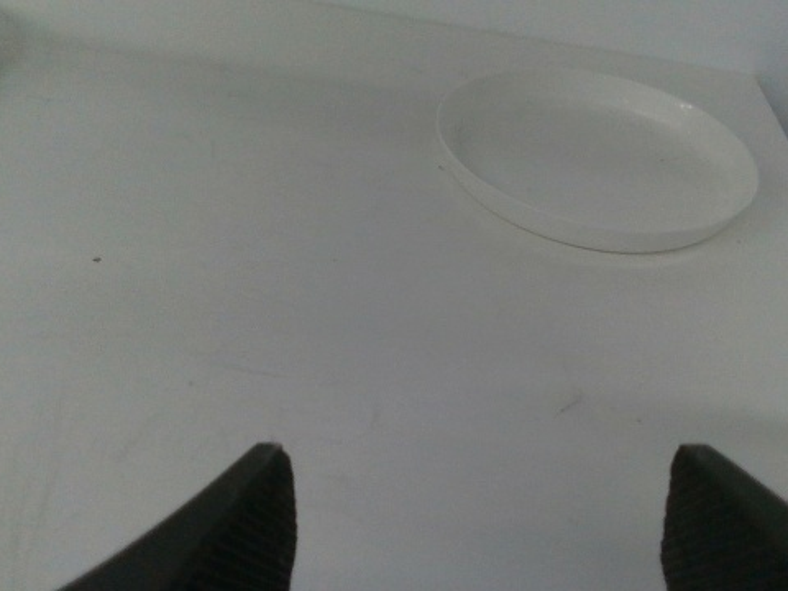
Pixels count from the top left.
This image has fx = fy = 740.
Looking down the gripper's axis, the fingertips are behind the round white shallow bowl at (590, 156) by 0.348 meters.
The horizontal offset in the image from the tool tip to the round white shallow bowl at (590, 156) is 0.079 meters to the right.
